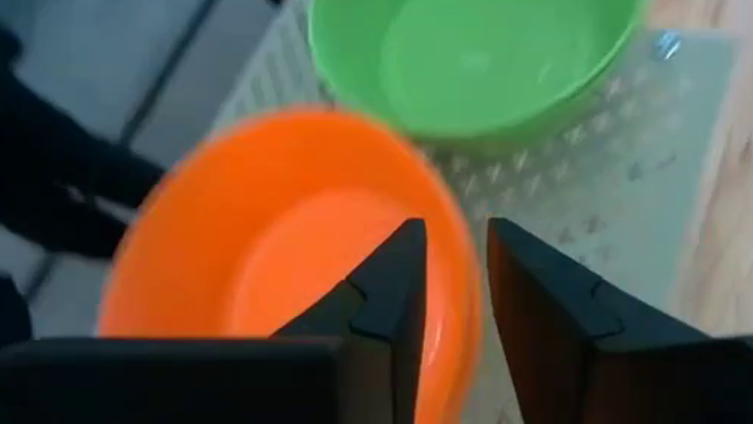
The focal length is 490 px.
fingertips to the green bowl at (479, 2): 14 centimetres.
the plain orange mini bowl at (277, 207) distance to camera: 18 centimetres.
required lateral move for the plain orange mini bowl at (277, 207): Left.
